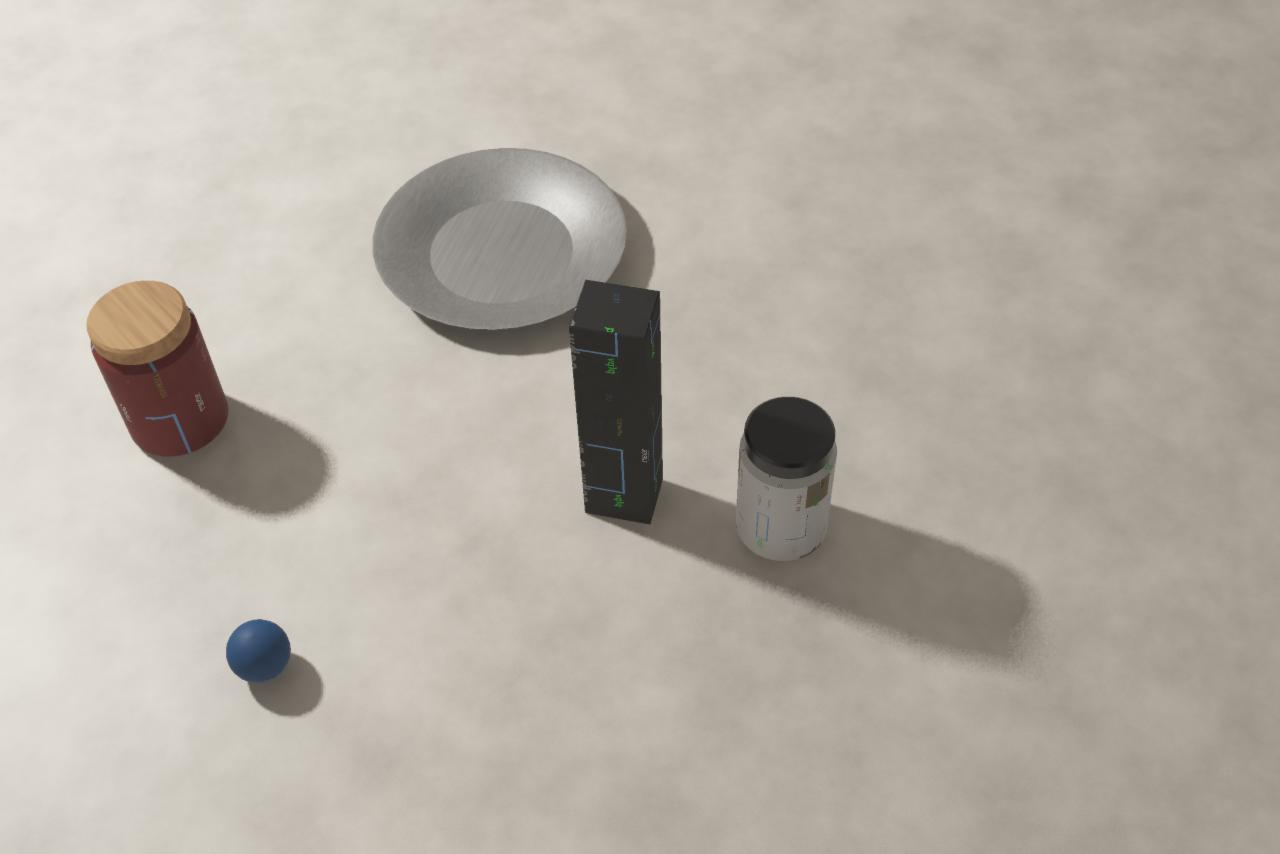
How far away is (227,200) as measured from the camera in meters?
1.223

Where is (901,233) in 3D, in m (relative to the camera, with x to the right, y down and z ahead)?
(0.202, -0.150, 1.184)

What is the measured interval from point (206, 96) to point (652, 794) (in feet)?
2.425

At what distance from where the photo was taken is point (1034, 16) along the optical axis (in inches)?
52.91

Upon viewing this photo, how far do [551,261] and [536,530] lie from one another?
9.61 inches

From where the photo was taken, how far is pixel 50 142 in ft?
4.166

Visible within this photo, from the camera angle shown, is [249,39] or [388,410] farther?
[249,39]

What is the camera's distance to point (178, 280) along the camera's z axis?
117.0 centimetres

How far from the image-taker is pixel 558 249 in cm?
117.6

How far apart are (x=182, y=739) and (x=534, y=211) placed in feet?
1.607

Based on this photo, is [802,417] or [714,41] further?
[714,41]

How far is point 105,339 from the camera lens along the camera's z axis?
3.222 ft

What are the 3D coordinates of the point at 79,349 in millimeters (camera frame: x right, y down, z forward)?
(-413, -57, 1129)

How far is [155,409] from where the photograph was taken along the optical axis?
1018 mm

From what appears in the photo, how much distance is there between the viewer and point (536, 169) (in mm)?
1214

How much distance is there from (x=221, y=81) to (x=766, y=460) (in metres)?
0.665

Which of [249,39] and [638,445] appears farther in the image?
[249,39]
